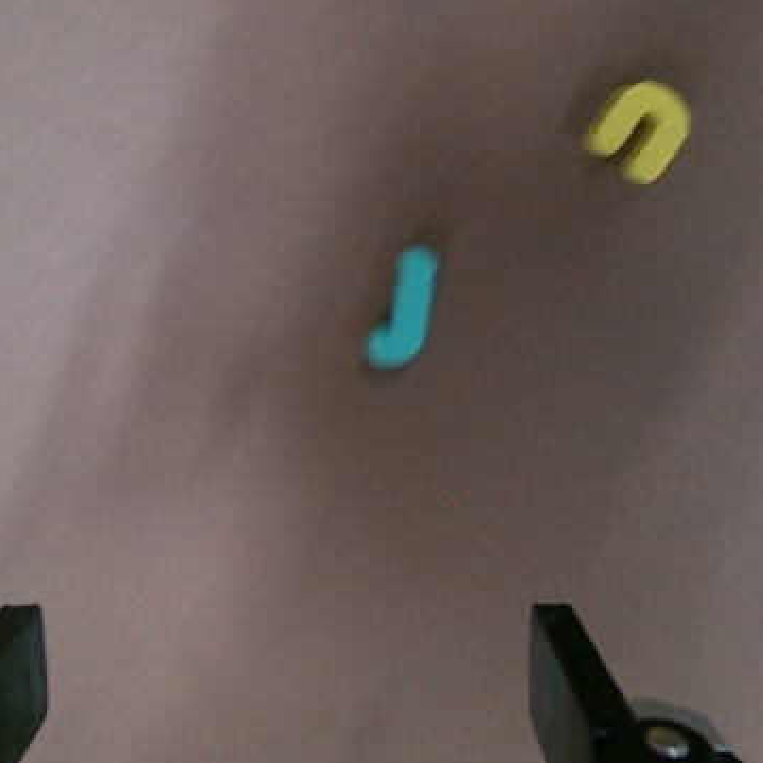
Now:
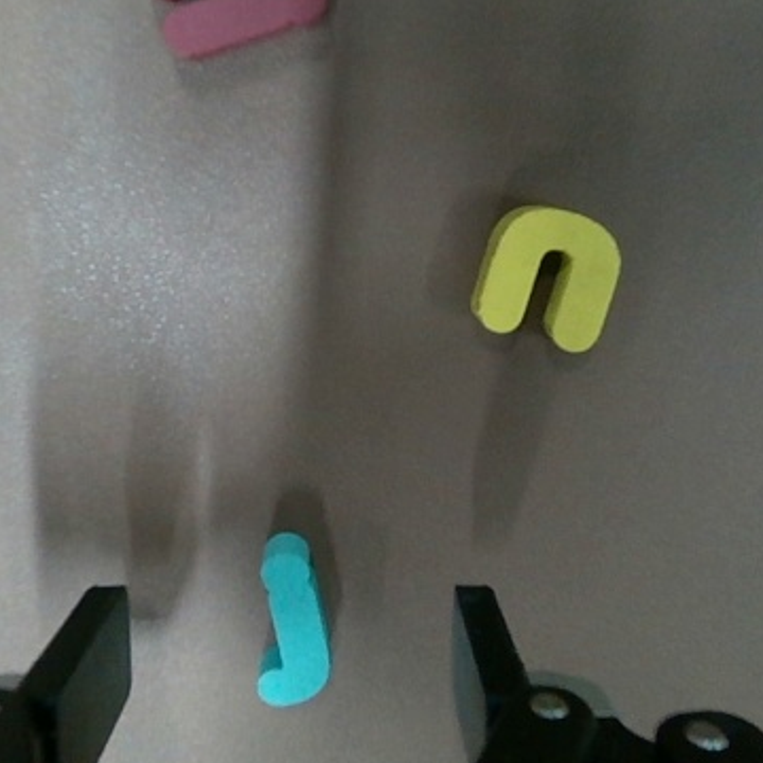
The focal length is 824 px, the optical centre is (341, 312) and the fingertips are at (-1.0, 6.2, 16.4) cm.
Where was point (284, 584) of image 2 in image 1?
[411, 278]
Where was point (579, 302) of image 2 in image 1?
[652, 152]
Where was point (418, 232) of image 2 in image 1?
[568, 77]
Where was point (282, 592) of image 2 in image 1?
[408, 282]
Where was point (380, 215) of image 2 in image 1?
[549, 58]
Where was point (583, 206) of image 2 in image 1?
[678, 89]
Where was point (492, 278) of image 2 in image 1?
[606, 121]
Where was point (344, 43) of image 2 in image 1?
out of view
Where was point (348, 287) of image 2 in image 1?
[510, 100]
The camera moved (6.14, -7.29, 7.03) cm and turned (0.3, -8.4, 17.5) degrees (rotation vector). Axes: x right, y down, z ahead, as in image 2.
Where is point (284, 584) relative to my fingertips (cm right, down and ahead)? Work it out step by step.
Match in image 1: (411, 278)
Lens distortion: small
Corrected for the turn = (411, 278) rotated by (-0.3, 8.4, -17.5) degrees = (520, 243)
Shift in y = 243 − 584 = -341 px
Pixels from centre = 243 − 312 = -69 px
Depth = (focal length × move down − pixels from centre × move ahead) ÷ shift = (824 × (-7.29) − (-69) × 7.03) ÷ (-341) = (-6006.96 − (-485.07)) ÷ (-341) = -5521.89 ÷ (-341) = 16.2 cm
Right of the camera = (x − centre x) × depth ÷ focal length = (284 − 341) × 16.2 ÷ 824 = -1.1 cm
Down from the camera = (y − centre y) × depth ÷ focal length = (584 − 312) × 16.2 ÷ 824 = 5.3 cm
From the fingertips = (right, down, depth) − fingertips = (-1.1, 5.3, 16.2) − (-1.0, 6.2, 16.4) = (-0.1, -0.9, -0.2) cm
Is that point where the fingertips would close? yes
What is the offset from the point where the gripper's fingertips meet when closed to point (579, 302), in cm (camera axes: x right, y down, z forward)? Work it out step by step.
Match in image 1: (652, 152)
Lens distortion: small
Corrected for the turn = (652, 152) rotated by (-0.3, 8.4, -17.5) degrees = (729, 36)
Shift in y = 36 − 302 = -266 px
Pixels from centre = 36 − 312 = -276 px
Depth = (focal length × move down − pixels from centre × move ahead) ÷ shift = (824 × (-7.29) − (-276) × 7.03) ÷ (-266) = (-6006.96 − (-1940.28)) ÷ (-266) = -4066.68 ÷ (-266) = 15.3 cm
Right of the camera = (x − centre x) × depth ÷ focal length = (579 − 341) × 15.3 ÷ 824 = 4.4 cm
Down from the camera = (y − centre y) × depth ÷ focal length = (302 − 312) × 15.3 ÷ 824 = -0.2 cm
From the fingertips = (right, down, depth) − fingertips = (4.4, -0.2, 15.3) − (-1.0, 6.2, 16.4) = (5.4, -6.4, -1.1) cm
Is that point where the fingertips would close? no
